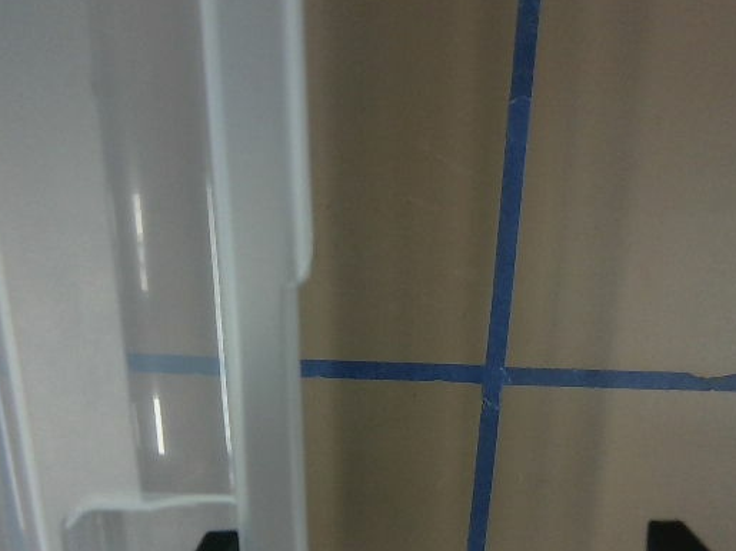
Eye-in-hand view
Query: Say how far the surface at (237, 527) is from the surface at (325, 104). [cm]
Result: 22.2 cm.
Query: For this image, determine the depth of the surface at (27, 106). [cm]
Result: 30.2 cm.
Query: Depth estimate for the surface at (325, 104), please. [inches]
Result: 11.9 in.
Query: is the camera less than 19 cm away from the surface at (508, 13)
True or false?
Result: False.
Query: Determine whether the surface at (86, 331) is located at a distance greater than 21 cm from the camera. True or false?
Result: True.
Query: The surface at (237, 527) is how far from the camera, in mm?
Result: 352 mm.
